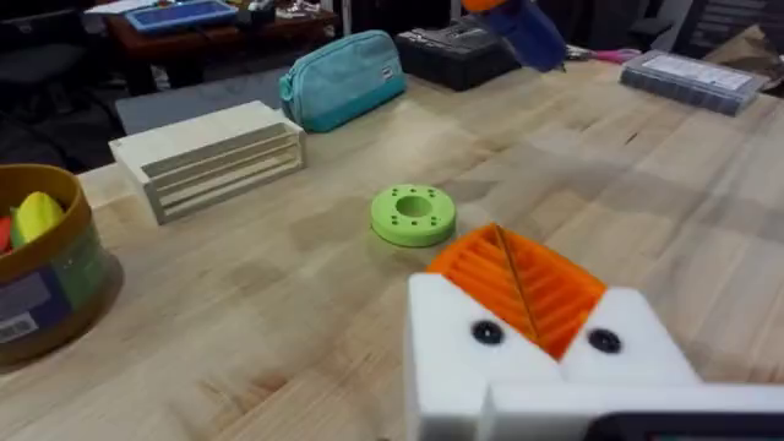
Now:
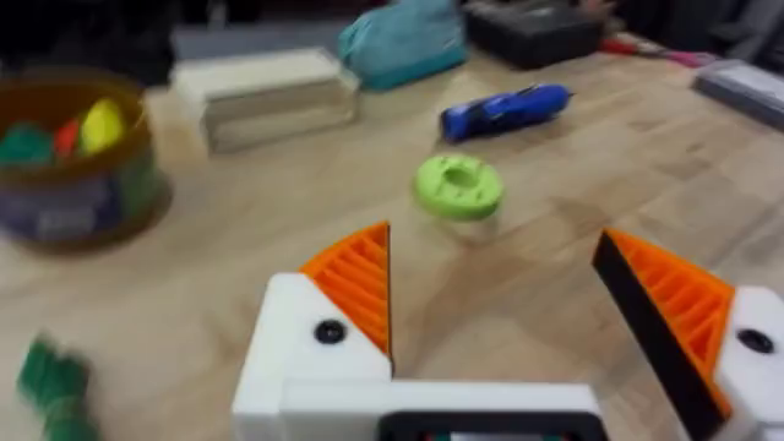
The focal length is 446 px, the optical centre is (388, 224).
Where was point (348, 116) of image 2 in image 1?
[297, 161]
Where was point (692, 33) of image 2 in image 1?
[615, 30]
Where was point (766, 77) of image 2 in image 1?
[685, 63]
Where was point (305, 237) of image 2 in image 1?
[266, 292]
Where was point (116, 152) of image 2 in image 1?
[50, 239]
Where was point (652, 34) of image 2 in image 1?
[579, 38]
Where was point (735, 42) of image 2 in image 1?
[657, 34]
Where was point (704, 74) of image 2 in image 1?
[631, 67]
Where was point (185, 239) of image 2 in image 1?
[141, 317]
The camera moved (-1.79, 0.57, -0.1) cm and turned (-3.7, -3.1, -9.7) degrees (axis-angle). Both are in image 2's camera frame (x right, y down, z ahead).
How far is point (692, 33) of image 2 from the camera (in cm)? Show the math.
Same point in image 1: (615, 30)
Lens distortion: small
With the camera's turn undone = (615, 30) rotated by (3.7, 3.1, 9.7) degrees = (688, 34)
Parallax in x = 688 - 692 = -4 px, too small to triangulate
Depth by eye ≈ 158.9 cm
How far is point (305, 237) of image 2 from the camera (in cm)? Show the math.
Same point in image 1: (266, 292)
Lens distortion: small
With the camera's turn undone = (266, 292) rotated by (3.7, 3.1, 9.7) degrees = (285, 243)
Parallax in x = 285 - 305 = -20 px
Pixels from centre = 285 - 388 = -103 px
Depth = (focal length × move right - pixels from centre × move ahead) / parallax = (446 × (-1.79) - (-103) × (-0.1)) / (-20) = (-798.34 - 10.3) / (-20) = -808.64 / (-20) = 40.4 cm
